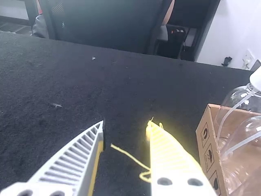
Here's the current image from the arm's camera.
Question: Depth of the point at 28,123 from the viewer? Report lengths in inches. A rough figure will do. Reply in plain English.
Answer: The distance from the camera to the point at 28,123 is 9 in.

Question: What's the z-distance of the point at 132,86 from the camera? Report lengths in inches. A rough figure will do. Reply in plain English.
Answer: The point at 132,86 is at a depth of 12 in.

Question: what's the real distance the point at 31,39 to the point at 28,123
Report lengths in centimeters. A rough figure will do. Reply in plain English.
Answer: The distance of the point at 31,39 from the point at 28,123 is about 26 cm.

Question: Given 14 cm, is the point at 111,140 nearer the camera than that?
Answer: no

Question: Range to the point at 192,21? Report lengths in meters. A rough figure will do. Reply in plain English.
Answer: The point at 192,21 is at a depth of 1.17 m.

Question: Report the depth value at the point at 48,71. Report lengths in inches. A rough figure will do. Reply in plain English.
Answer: Relative to the camera, the point at 48,71 sits at a depth of 13 in.

